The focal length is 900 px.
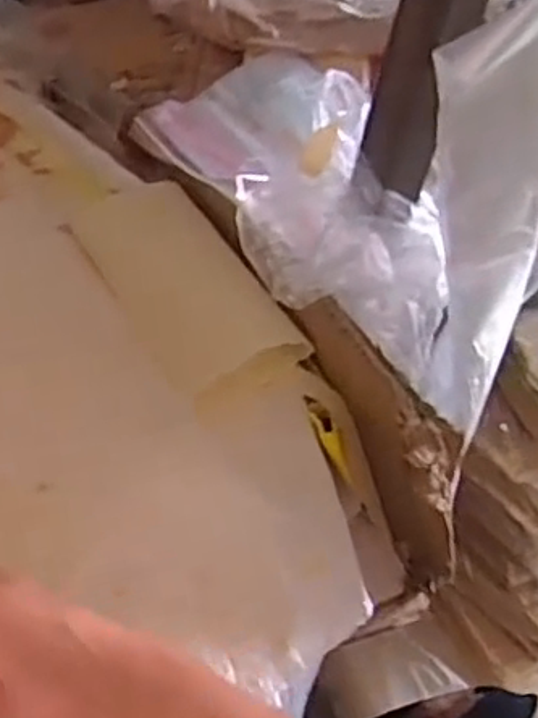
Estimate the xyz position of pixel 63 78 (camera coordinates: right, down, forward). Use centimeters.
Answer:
(-20.8, -28.2, 90.8)

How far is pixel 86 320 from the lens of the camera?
0.683 m

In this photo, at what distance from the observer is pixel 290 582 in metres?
0.581

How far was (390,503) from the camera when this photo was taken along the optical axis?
0.664 m

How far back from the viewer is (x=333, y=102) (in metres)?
0.693

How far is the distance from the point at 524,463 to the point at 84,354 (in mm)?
403

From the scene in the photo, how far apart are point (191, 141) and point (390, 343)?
262mm

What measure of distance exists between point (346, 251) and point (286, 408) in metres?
0.127

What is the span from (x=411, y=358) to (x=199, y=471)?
0.161 metres

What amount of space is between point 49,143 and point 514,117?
484 millimetres

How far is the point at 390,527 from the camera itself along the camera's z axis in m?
0.660

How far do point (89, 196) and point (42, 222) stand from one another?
0.192 ft

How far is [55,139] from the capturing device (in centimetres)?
85.0

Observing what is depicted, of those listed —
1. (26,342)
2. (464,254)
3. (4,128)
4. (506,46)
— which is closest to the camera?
(506,46)

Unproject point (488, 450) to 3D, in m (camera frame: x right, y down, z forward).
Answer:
(0.198, 0.084, 0.851)

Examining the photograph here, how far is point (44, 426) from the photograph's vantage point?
24.72 inches

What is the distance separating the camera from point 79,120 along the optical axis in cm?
87.8

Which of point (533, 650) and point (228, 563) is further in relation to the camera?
point (533, 650)

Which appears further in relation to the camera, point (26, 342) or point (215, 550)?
point (26, 342)

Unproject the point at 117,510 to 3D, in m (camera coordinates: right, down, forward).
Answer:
(-0.102, 0.102, 0.598)

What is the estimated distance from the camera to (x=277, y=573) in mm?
584

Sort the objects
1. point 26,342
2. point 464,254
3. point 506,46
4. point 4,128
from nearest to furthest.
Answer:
point 506,46, point 464,254, point 26,342, point 4,128

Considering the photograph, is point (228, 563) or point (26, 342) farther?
point (26, 342)
